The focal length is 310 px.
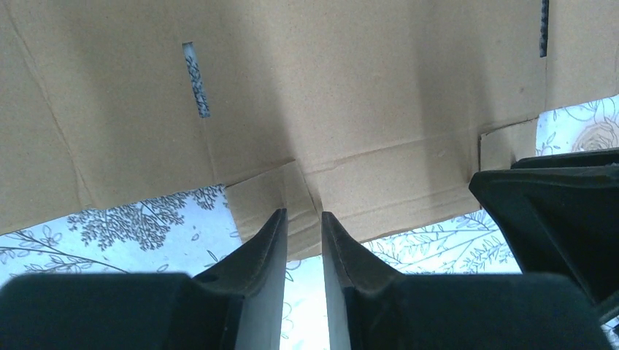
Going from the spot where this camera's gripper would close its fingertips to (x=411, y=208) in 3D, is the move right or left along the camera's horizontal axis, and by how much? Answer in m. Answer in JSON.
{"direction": "right", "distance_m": 0.056}

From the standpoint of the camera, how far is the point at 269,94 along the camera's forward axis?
138mm

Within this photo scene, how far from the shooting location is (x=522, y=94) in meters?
0.167

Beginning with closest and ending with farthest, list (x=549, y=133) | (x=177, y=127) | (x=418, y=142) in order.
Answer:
(x=177, y=127)
(x=418, y=142)
(x=549, y=133)

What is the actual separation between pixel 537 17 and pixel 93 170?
0.731 feet

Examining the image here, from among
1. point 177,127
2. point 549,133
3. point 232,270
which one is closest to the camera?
point 232,270

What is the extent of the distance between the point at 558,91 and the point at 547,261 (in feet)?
0.328

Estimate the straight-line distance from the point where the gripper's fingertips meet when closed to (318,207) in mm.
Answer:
11

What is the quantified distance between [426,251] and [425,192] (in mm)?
37

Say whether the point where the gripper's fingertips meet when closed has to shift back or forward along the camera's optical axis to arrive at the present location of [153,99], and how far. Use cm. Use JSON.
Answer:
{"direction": "back", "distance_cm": 2.2}

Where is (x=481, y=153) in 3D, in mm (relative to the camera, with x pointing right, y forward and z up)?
(93, 170, 14)

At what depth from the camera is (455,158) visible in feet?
0.550

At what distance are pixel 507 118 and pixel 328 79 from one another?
0.338ft

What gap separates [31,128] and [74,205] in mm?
34

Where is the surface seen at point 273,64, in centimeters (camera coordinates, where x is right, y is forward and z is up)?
(-1.6, 13.5, 4.9)

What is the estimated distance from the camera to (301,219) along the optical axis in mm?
157

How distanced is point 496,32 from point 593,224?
3.95 inches

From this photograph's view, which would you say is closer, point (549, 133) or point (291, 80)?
point (291, 80)

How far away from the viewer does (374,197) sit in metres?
0.163

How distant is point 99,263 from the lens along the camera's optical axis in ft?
0.458

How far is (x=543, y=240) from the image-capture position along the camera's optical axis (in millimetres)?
132

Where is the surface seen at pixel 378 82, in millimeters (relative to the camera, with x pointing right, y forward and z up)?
(32, 147, 45)

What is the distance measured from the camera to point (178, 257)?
5.81 inches

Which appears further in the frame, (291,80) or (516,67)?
(516,67)

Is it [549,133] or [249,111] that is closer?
[249,111]

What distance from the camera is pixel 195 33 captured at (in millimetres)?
124

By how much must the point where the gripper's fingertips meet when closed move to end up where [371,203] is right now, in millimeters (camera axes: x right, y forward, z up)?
(34, 14, 6)
